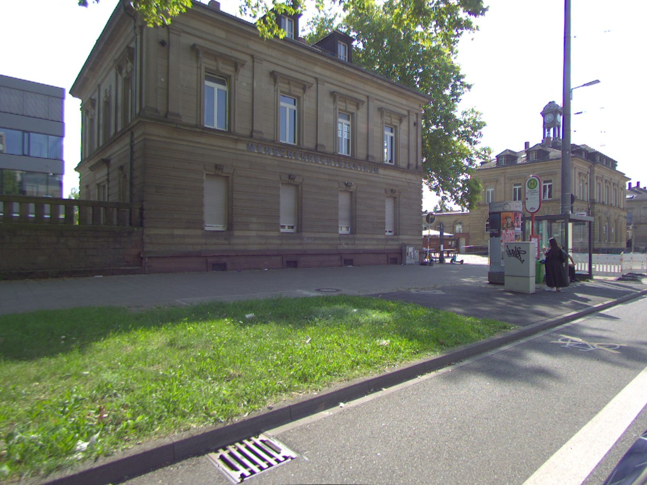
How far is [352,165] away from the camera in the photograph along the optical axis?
20262 mm

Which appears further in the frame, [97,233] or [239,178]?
[239,178]

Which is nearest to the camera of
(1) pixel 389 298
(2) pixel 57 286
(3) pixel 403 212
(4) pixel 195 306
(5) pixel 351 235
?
(4) pixel 195 306

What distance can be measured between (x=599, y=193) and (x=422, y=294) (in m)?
45.8

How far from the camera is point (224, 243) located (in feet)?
52.0

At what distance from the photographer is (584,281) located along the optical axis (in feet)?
48.7

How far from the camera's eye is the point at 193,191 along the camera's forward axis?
49.4 feet

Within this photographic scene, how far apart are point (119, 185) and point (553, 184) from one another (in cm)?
4312

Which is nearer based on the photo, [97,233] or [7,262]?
[7,262]

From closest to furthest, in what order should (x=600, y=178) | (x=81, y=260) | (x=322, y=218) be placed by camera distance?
(x=81, y=260)
(x=322, y=218)
(x=600, y=178)

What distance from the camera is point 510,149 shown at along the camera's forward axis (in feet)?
157

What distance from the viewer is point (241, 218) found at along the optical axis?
1632 centimetres

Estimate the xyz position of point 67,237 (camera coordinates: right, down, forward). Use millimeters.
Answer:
(-7913, -146, 12545)

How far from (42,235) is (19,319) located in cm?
713

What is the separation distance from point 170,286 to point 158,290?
0.71 metres

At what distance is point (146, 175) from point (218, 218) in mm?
3117

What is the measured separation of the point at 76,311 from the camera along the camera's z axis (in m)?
6.87

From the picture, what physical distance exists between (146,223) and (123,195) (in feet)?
11.7

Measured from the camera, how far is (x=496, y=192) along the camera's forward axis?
159 feet

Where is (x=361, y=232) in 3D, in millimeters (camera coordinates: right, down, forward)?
(1950, -486, 20687)

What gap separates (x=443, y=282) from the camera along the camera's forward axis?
1365cm

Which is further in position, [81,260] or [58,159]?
[58,159]

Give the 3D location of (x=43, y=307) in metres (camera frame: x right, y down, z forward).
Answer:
(-5.02, 1.12, 7.31)
